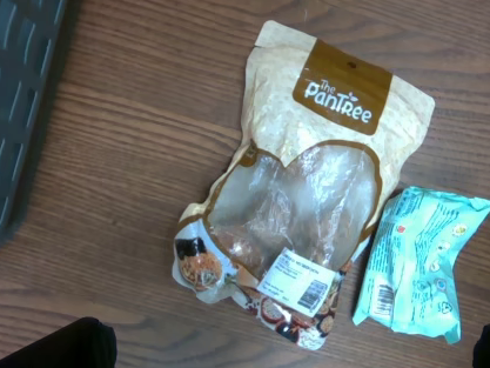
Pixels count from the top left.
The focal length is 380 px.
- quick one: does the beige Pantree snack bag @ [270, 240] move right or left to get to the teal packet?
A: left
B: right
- B
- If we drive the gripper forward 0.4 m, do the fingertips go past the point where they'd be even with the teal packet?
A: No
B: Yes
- B
